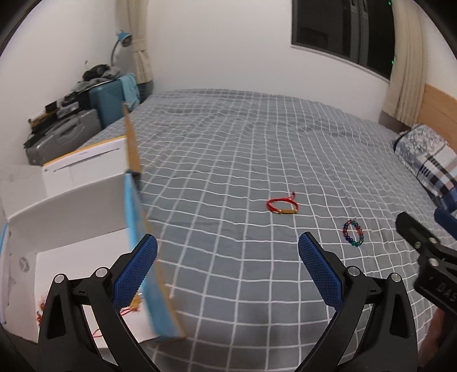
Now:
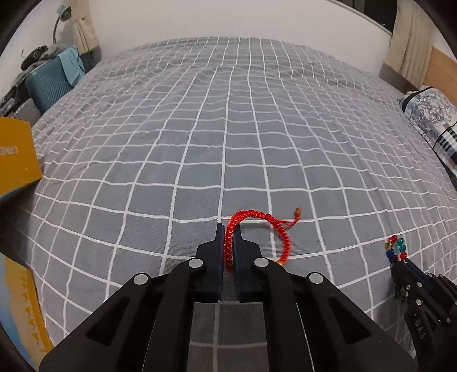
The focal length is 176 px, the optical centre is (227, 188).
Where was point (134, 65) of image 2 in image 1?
[190, 107]
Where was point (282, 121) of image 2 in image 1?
[296, 163]
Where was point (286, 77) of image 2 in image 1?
[301, 132]
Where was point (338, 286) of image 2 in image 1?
[320, 228]
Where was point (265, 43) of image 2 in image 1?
[288, 100]
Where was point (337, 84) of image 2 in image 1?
[338, 135]
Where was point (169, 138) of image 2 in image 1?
[239, 166]
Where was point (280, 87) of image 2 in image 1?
[296, 140]
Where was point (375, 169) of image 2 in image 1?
[349, 189]
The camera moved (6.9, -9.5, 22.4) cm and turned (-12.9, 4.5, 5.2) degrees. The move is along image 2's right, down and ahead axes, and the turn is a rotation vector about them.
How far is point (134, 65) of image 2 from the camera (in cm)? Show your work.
Same point in image 1: (190, 107)
Lens distortion: too large to triangulate
Depth by eye ≈ 51.5 cm
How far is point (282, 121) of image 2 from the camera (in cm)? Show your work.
Same point in image 1: (296, 163)
Lens distortion: too large to triangulate
Depth by eye ≈ 28.0 cm
